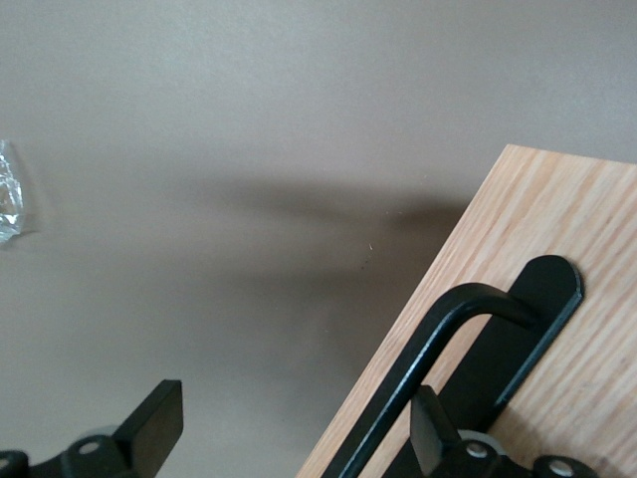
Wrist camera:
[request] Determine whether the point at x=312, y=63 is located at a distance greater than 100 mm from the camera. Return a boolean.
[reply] true
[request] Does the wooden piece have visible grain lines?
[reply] Yes, it does.
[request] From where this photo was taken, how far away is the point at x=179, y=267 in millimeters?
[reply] Estimated at 379 mm.
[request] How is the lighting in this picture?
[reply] Dim, with soft shadows.
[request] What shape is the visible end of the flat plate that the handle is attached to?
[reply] The end of the plate is rounded.
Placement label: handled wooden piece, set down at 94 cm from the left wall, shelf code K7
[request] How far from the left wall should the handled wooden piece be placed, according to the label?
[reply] 94 cm
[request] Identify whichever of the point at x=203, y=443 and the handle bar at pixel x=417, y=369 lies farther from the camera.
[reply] Probably the point at x=203, y=443.
